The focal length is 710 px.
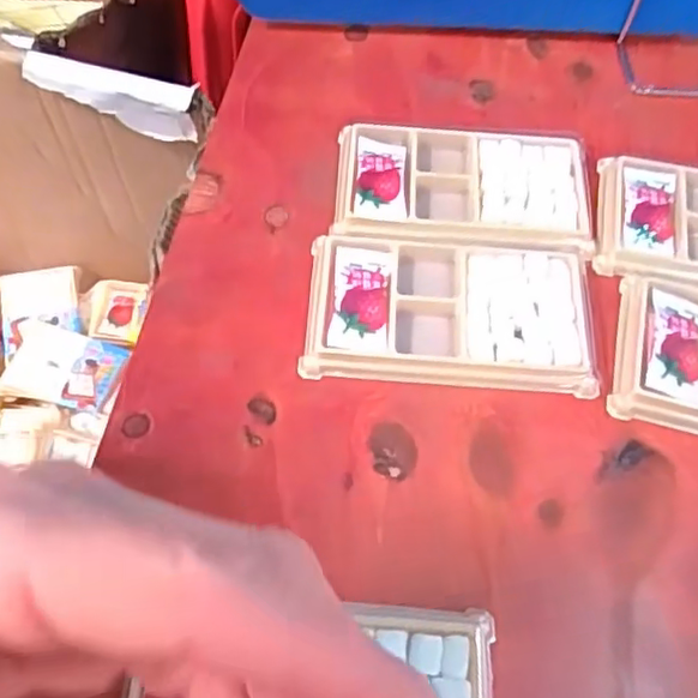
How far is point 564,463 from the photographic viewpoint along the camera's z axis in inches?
12.41

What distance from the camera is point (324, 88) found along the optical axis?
434 millimetres

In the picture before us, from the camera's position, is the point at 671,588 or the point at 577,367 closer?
the point at 671,588

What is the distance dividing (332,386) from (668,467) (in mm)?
156

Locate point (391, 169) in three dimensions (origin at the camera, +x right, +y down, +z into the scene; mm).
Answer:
(23, -98, 386)

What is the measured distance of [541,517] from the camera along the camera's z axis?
0.303 metres

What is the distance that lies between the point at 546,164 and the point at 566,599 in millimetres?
232

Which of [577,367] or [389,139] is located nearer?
[577,367]

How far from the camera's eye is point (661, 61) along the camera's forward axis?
1.513ft

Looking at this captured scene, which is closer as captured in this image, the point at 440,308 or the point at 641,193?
the point at 440,308

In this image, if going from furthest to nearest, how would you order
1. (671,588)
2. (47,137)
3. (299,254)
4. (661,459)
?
(47,137) → (299,254) → (661,459) → (671,588)

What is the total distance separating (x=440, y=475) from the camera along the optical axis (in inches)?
12.23

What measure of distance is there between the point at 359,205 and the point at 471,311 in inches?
3.29

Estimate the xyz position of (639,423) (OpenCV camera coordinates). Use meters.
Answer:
(0.134, 0.034, 0.326)

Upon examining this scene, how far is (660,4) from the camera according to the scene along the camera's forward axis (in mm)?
448

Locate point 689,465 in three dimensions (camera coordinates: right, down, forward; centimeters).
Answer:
(15.3, 5.3, 31.9)

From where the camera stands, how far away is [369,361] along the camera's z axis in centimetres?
33.0

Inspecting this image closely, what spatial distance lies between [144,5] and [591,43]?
86.5 centimetres

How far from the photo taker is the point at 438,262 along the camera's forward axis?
365mm

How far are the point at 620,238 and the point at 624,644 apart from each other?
0.661 feet

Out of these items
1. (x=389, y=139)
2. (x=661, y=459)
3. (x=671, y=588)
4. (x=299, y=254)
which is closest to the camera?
(x=671, y=588)

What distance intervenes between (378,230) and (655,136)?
0.195 meters

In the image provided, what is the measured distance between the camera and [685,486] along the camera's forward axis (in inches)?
12.35
